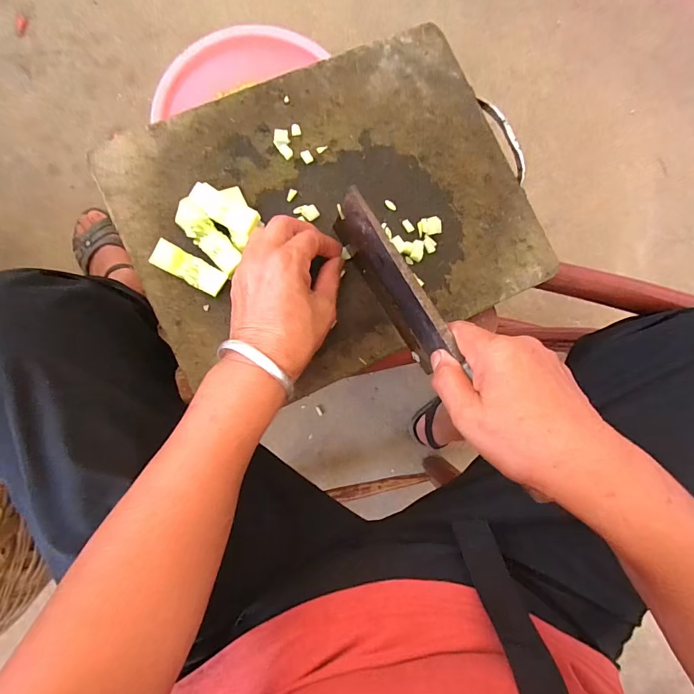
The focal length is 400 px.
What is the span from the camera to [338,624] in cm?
26.5

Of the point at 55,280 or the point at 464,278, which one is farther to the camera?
the point at 464,278

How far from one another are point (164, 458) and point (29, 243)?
724 millimetres

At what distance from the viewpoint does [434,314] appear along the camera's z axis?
27.4 cm

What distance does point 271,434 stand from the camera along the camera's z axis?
0.748 m

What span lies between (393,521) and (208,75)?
69.8 cm

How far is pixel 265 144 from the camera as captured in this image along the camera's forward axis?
1.193 feet

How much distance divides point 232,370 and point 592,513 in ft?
0.739

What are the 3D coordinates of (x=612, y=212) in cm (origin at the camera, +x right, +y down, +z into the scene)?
(54.8, -27.7, 81.9)

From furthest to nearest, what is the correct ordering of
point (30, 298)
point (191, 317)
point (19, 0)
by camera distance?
point (19, 0), point (191, 317), point (30, 298)

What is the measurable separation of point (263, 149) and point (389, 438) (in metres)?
0.548

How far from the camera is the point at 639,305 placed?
42.3 cm

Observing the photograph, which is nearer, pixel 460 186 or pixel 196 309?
pixel 196 309

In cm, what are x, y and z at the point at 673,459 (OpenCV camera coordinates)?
(30.6, 10.5, 37.3)

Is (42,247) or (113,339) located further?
(42,247)

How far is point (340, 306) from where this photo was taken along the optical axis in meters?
0.359

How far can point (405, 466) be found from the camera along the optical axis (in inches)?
29.34

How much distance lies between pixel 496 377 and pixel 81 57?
3.130ft

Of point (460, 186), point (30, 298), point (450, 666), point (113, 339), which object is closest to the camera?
point (450, 666)

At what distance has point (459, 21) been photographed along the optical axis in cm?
78.7

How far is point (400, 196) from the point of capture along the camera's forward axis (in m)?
0.373

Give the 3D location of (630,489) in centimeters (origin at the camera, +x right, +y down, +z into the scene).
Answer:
(14.2, 7.2, 20.0)

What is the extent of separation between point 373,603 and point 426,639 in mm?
39
